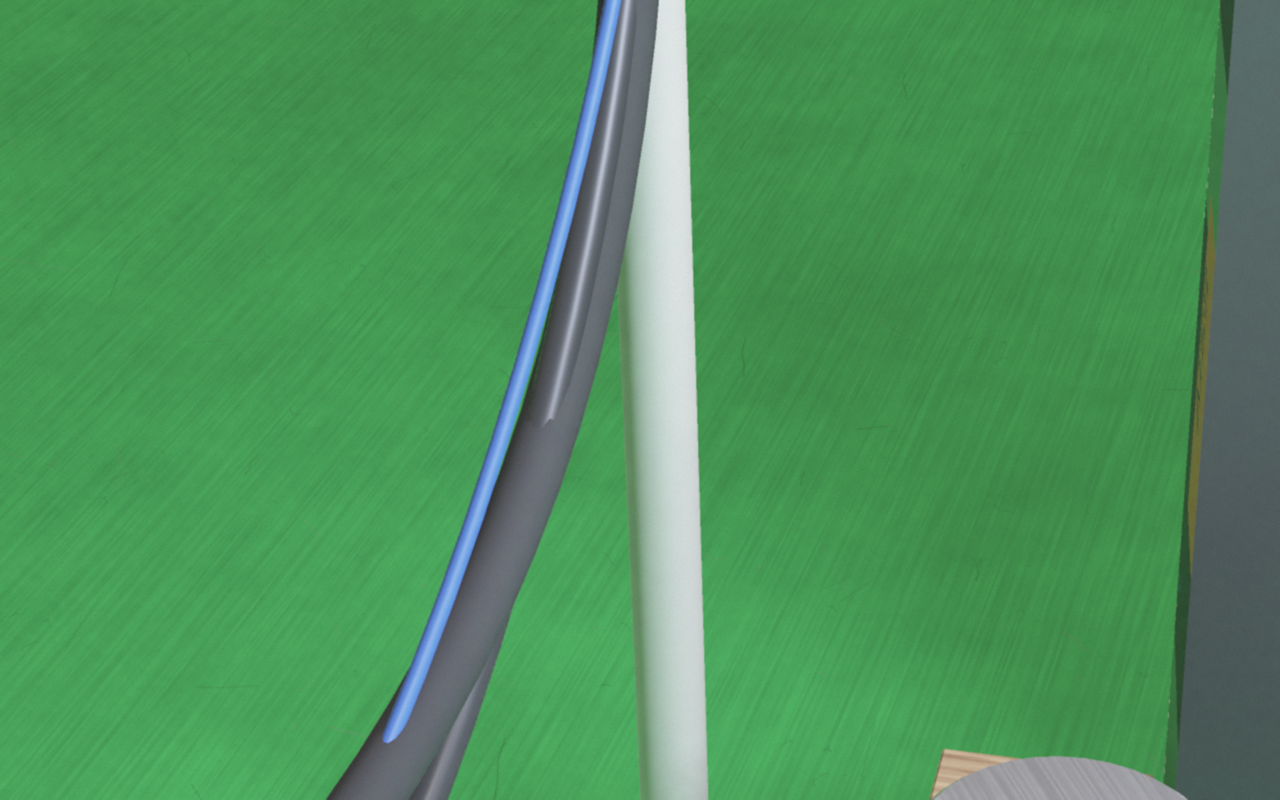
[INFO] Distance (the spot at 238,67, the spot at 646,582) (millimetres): 689
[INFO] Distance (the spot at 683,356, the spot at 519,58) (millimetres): 678
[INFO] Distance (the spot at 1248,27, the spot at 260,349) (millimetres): 530
